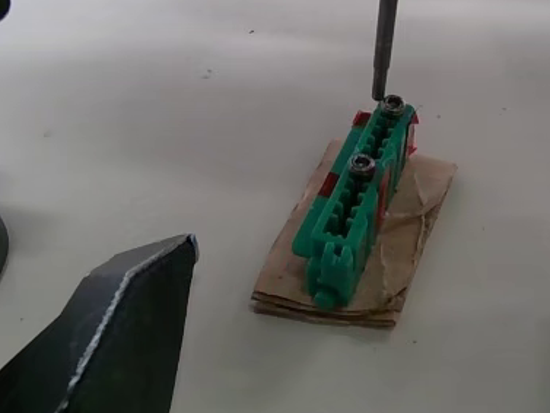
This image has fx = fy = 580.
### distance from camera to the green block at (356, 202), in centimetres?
~10.9 centimetres

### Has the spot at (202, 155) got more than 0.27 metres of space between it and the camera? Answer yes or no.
no

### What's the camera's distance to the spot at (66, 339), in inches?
~2.6 inches

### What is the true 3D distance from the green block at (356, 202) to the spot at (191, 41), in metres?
~0.104 metres

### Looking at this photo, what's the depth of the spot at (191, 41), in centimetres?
~19.0 centimetres

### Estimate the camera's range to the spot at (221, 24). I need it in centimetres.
~19.7 centimetres

